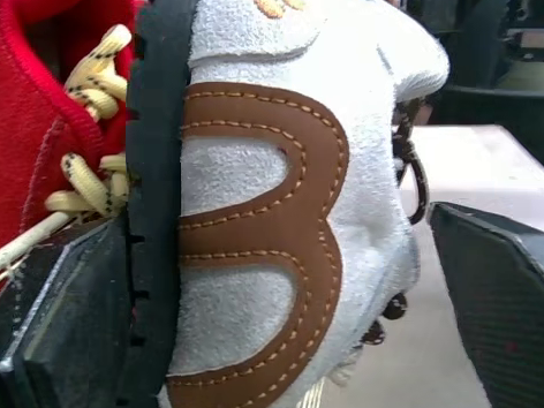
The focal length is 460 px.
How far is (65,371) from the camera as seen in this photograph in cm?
5.9

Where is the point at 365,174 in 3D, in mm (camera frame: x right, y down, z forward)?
(18, -6, 89)

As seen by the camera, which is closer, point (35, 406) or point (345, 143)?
point (35, 406)

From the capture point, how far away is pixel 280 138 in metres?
0.09

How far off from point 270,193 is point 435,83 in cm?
5.3

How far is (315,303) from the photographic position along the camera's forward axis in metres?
0.09

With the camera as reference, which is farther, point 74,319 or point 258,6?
point 258,6

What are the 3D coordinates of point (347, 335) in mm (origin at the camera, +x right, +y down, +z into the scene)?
(15, 26, 90)

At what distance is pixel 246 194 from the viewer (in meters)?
0.09

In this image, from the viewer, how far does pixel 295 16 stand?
0.09 meters

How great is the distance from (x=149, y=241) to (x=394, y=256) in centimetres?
5.0

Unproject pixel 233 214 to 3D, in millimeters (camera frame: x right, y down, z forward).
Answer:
(-7, 2, 86)

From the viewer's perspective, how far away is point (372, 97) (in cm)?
9.2

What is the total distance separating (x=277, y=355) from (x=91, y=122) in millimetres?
71

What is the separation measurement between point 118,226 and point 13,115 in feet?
0.15

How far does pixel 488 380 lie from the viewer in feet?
0.27

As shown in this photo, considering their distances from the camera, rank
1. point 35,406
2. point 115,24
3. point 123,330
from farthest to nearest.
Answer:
point 115,24 → point 123,330 → point 35,406

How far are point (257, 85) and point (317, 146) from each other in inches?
0.64

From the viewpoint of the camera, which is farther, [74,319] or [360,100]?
[360,100]

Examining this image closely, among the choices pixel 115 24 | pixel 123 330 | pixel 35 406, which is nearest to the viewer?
pixel 35 406

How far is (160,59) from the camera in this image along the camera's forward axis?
0.09 metres

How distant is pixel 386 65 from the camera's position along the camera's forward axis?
0.10 meters

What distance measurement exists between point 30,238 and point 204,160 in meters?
0.05
